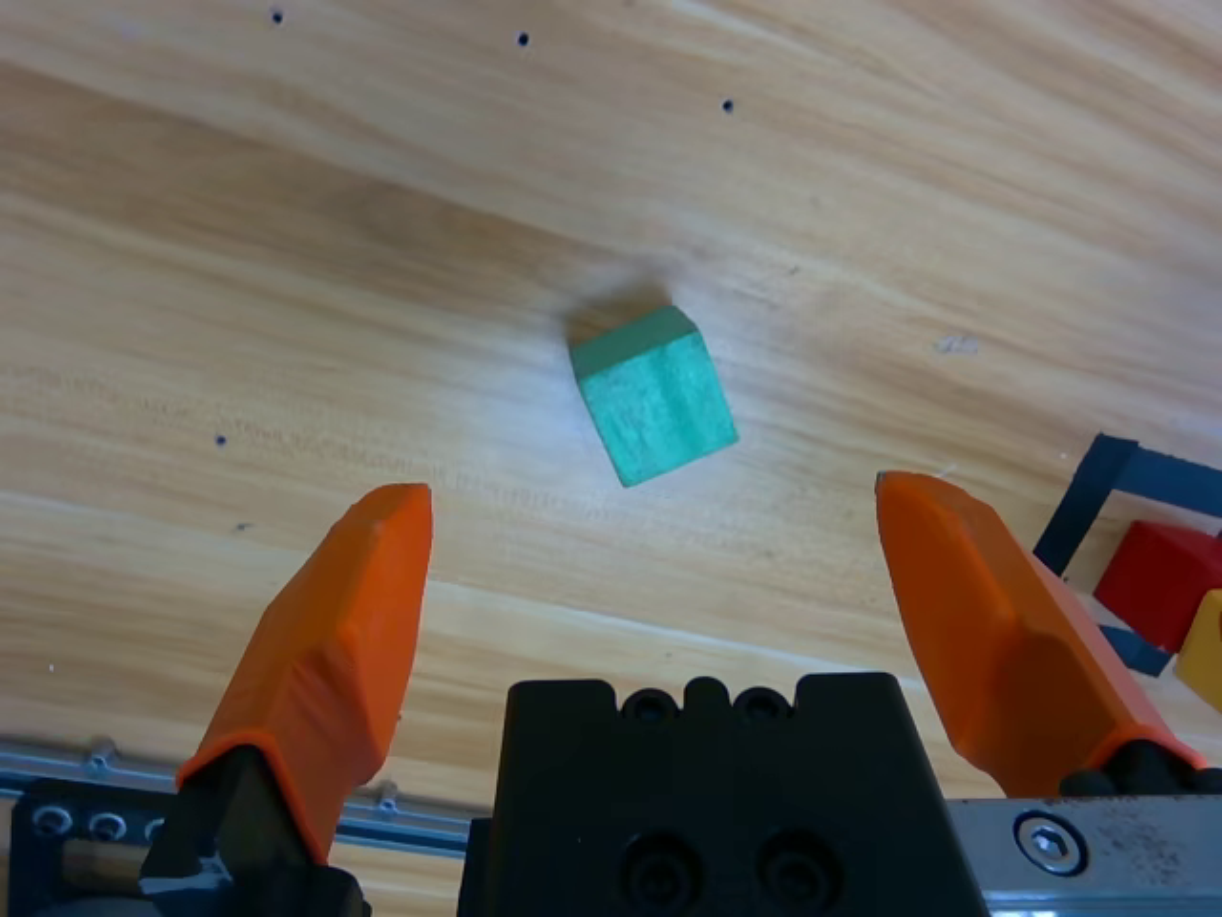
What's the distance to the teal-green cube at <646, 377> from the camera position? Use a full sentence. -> The range from the camera to the teal-green cube at <646, 377> is 22.9 centimeters.
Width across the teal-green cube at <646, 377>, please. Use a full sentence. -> For the teal-green cube at <646, 377>, the width is 4.0 centimeters.
